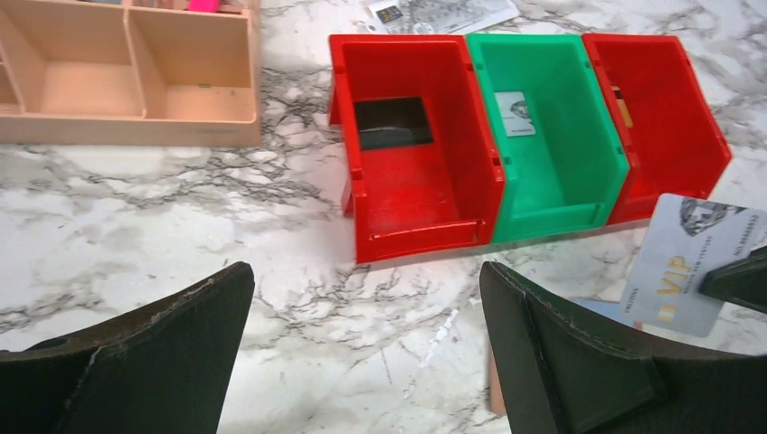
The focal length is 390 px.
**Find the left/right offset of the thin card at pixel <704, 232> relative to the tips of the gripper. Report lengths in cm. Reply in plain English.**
The left/right gap between the gripper fingers and the thin card at pixel <704, 232> measures 19.1 cm to the right.

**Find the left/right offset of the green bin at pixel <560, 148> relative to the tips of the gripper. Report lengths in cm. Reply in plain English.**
The left/right gap between the gripper fingers and the green bin at pixel <560, 148> measures 18.6 cm to the right.

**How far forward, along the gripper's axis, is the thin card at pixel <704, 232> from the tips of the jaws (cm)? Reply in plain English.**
Projected onto the approach axis, the distance from the fingertips to the thin card at pixel <704, 232> comes to 5.7 cm.

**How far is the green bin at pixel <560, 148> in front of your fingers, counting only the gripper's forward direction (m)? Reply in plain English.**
To be level with the green bin at pixel <560, 148>, the gripper must still advance 0.231 m.

